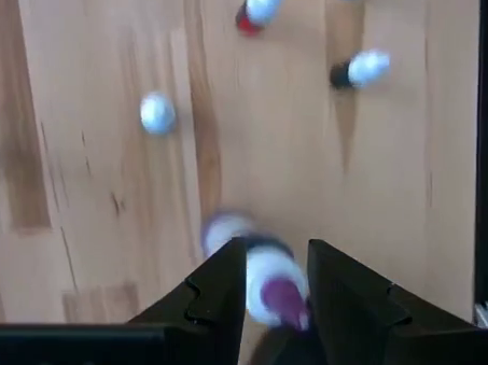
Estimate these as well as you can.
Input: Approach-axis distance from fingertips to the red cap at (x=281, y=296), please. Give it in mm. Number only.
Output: 15
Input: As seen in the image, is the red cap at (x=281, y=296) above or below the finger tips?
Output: below
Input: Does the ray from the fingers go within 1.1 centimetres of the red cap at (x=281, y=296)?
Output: no
